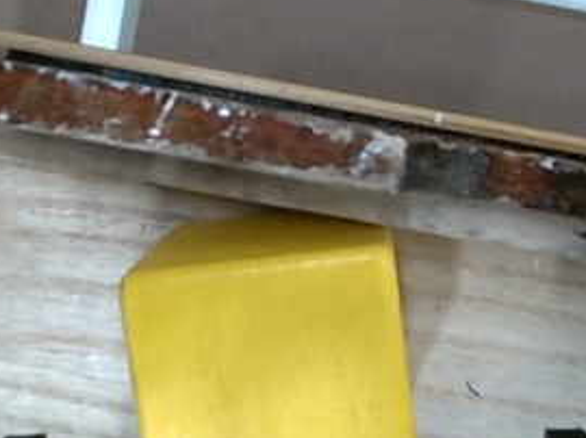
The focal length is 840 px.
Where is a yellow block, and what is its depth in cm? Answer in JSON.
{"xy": [263, 321], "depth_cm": 14.4}
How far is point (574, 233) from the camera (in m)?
0.148
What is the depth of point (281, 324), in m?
0.144
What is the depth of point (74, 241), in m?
0.194
